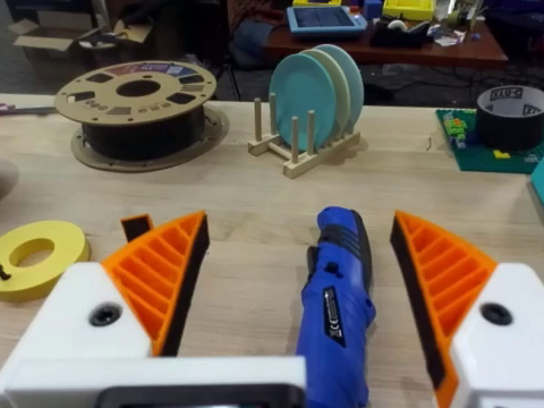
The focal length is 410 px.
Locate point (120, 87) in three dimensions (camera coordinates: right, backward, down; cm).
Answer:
(-19.8, -55.1, -15.3)

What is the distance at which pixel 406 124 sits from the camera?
59.7cm

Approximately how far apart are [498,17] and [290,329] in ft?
10.101

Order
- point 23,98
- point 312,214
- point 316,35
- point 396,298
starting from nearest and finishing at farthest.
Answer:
point 396,298, point 312,214, point 23,98, point 316,35

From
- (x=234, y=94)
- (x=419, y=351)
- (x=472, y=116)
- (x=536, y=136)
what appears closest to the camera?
(x=419, y=351)

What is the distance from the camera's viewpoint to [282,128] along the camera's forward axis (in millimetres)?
541

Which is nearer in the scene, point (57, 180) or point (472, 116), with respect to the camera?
point (57, 180)

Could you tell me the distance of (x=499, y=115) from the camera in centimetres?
49.2

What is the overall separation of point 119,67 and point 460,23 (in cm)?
111.1

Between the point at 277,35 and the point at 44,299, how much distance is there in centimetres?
111.8

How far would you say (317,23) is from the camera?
123.9 centimetres

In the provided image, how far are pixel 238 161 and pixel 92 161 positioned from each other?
0.592 ft

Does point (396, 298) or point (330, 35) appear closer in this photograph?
point (396, 298)

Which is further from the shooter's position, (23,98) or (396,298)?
(23,98)

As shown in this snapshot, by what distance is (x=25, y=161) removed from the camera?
0.534m

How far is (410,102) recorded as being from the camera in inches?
85.37

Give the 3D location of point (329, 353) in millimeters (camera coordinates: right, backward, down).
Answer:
(37, -268, 96)

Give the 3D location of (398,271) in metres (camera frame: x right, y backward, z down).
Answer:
(0.117, -0.378, 0.062)

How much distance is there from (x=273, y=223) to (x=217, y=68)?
298.9cm

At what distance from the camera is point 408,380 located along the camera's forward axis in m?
0.298

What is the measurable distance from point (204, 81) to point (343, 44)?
762 millimetres

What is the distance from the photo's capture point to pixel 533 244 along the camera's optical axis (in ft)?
1.320

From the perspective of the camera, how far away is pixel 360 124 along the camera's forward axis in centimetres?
59.8
